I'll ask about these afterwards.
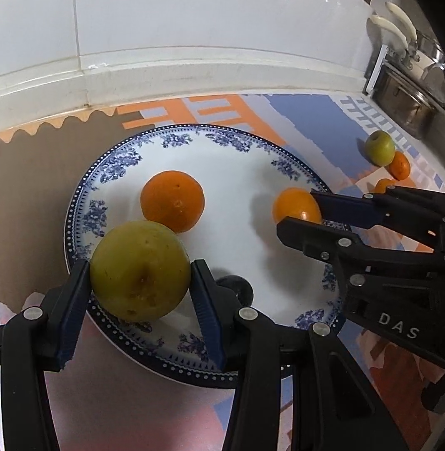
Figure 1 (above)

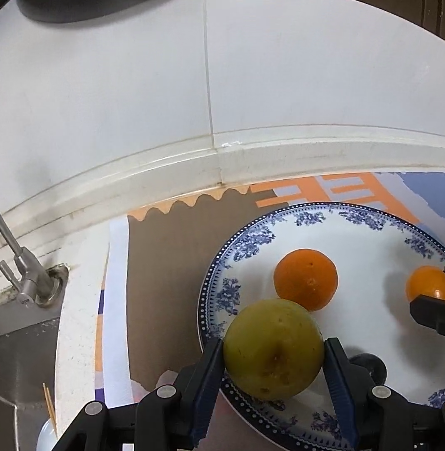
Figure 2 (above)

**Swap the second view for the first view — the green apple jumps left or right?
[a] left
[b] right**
[a] left

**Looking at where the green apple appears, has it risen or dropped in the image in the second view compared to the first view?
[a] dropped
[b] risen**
[a] dropped

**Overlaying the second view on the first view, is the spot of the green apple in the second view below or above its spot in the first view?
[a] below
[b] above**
[a] below

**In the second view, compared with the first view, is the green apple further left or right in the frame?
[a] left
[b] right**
[b] right

